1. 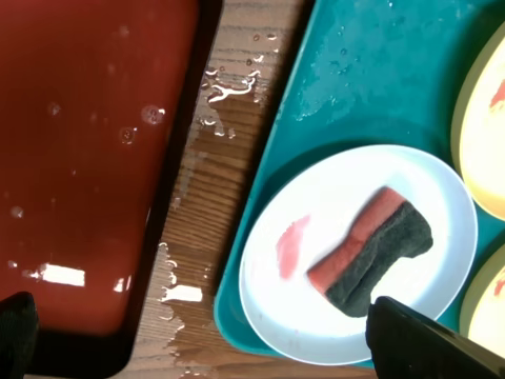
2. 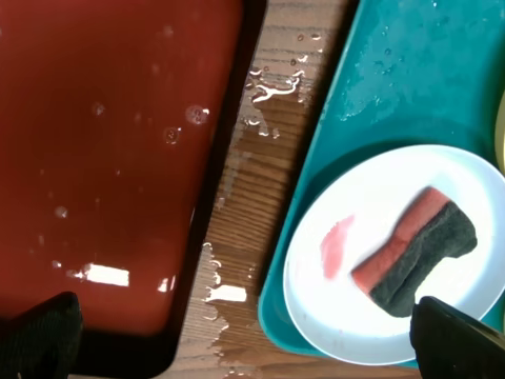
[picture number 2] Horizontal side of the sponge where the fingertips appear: left
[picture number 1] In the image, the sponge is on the right.
